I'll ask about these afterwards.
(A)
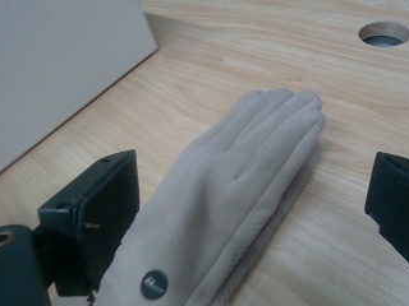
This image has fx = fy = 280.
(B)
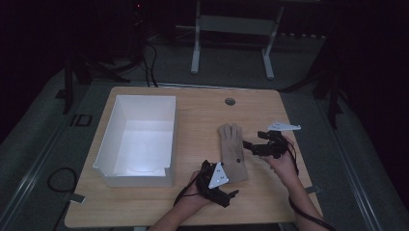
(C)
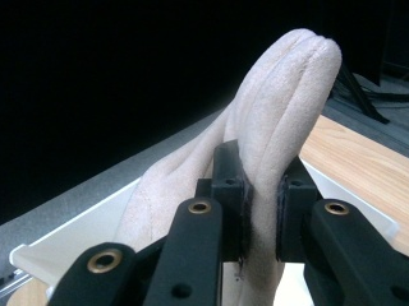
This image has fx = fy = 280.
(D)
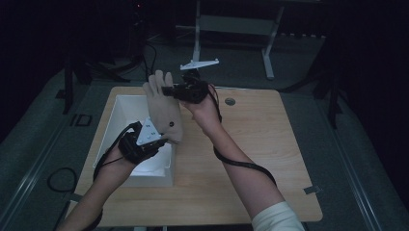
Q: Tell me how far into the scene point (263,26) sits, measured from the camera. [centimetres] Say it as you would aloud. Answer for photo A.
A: thirty-four centimetres
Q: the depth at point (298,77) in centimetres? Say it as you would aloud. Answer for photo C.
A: eight centimetres
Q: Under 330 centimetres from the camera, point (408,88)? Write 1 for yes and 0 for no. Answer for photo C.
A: 1
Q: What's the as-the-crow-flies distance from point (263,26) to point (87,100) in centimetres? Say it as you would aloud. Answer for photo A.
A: twenty-three centimetres
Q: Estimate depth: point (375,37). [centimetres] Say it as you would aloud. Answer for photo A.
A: twenty-nine centimetres
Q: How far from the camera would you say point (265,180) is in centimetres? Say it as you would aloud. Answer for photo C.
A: eight centimetres
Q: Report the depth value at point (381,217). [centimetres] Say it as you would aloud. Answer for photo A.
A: eight centimetres
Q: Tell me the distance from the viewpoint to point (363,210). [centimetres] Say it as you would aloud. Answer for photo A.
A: eighteen centimetres
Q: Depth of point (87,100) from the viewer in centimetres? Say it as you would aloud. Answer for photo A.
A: thirty-two centimetres
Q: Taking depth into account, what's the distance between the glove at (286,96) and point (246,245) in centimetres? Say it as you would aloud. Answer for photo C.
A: five centimetres
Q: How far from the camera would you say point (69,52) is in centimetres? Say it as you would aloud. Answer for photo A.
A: twenty-nine centimetres
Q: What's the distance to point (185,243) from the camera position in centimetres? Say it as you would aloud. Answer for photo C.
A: six centimetres
